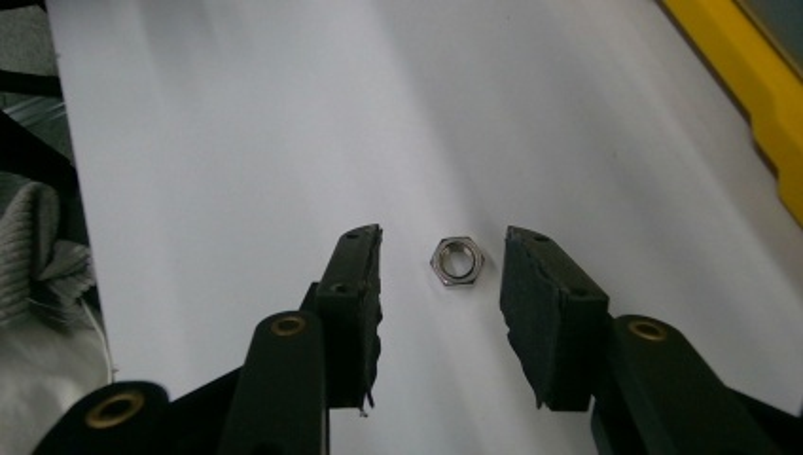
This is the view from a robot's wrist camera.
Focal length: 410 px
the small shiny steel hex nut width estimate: 21 mm
